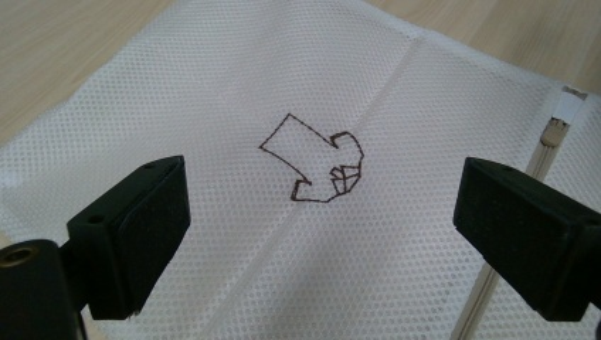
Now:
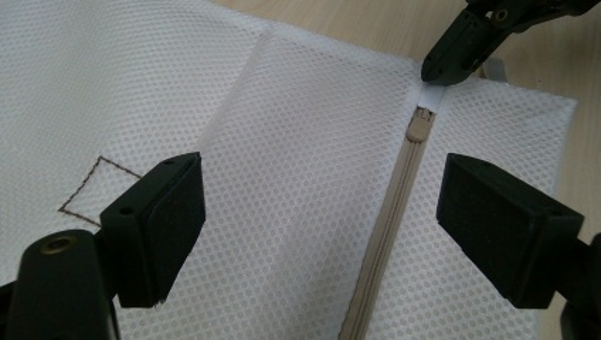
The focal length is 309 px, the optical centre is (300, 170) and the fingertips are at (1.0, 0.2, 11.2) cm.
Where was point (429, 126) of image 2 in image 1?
[562, 134]
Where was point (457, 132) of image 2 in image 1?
[589, 143]
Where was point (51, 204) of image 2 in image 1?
[251, 142]
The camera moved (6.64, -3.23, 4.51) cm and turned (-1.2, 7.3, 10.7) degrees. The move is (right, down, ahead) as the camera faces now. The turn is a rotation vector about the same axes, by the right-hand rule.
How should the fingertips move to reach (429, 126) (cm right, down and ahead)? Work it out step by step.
Same point in image 1: (562, 134)
Lens distortion: small
Without the rotation = (562, 134) rotated by (1.2, -7.3, -10.7) degrees = (491, 90)
Parallax in x = 491 - 429 = 62 px
Pixels from centre = 491 - 300 = 191 px
Depth = (focal length * move right - pixels from centre * move ahead) / parallax = (309 * 6.64 - 191 * 4.51) / 62 = (2051.76 - 861.41) / 62 = 1190.35 / 62 = 19.2 cm
Right of the camera = (x - centre x) * depth / focal length = (429 - 300) * 19.2 / 309 = 8.0 cm
Down from the camera = (y - centre y) * depth / focal length = (126 - 170) * 19.2 / 309 = -2.7 cm
Offset = (right, down, depth) - fingertips = (8.0, -2.7, 19.2) - (1.0, 0.2, 11.2) = (7.0, -2.9, 8.0) cm
Would the fingertips close on that exact spot? no
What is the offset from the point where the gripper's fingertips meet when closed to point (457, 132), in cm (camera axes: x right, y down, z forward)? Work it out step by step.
Same point in image 1: (589, 143)
Lens distortion: small
Without the rotation = (589, 143) rotated by (1.2, -7.3, -10.7) degrees = (514, 95)
Parallax in x = 514 - 457 = 57 px
Pixels from centre = 514 - 300 = 214 px
Depth = (focal length * move right - pixels from centre * move ahead) / parallax = (309 * 6.64 - 214 * 4.51) / 57 = (2051.76 - 965.14) / 57 = 1086.62 / 57 = 19.1 cm
Right of the camera = (x - centre x) * depth / focal length = (457 - 300) * 19.1 / 309 = 9.7 cm
Down from the camera = (y - centre y) * depth / focal length = (132 - 170) * 19.1 / 309 = -2.3 cm
Offset = (right, down, depth) - fingertips = (9.7, -2.3, 19.1) - (1.0, 0.2, 11.2) = (8.7, -2.5, 7.9) cm
Would the fingertips close on that exact spot? no
